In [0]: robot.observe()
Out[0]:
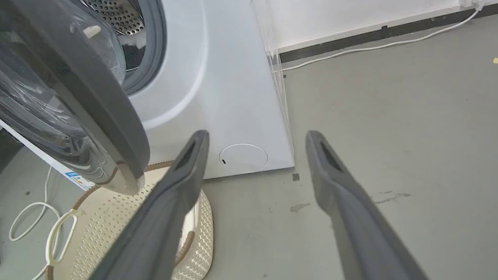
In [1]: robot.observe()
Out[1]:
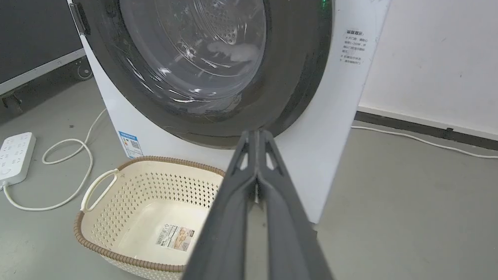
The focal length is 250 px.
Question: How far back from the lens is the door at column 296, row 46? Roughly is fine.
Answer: 32 cm

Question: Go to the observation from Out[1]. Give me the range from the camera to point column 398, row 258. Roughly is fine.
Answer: 59 cm

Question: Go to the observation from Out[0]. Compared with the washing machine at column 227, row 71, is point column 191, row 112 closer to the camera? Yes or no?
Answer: No

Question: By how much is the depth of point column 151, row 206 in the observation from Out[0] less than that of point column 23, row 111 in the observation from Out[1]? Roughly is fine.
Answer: 99 cm

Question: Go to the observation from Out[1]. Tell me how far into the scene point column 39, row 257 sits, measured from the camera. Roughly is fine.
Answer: 58 cm

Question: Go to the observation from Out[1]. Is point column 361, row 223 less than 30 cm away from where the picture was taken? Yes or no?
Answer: No

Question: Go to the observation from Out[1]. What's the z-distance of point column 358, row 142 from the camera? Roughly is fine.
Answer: 90 cm

